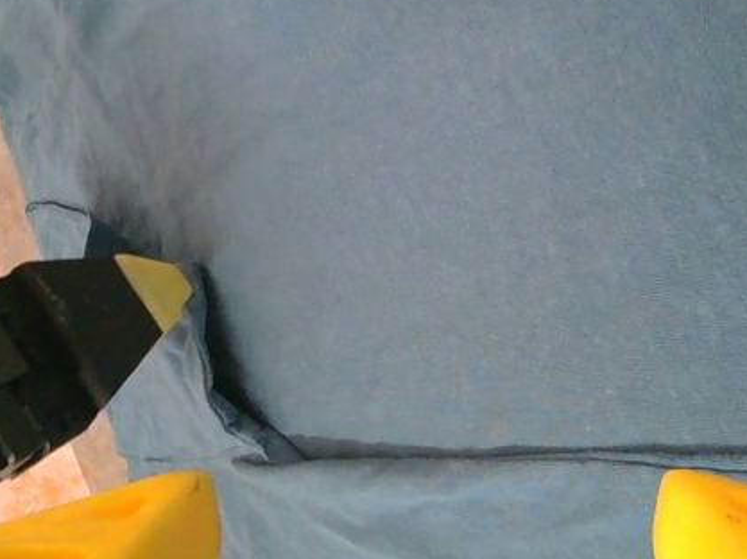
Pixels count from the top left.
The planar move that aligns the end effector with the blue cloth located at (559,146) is 1.2 inches right and 0.8 inches up.
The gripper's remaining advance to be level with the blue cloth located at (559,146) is 3.6 inches.
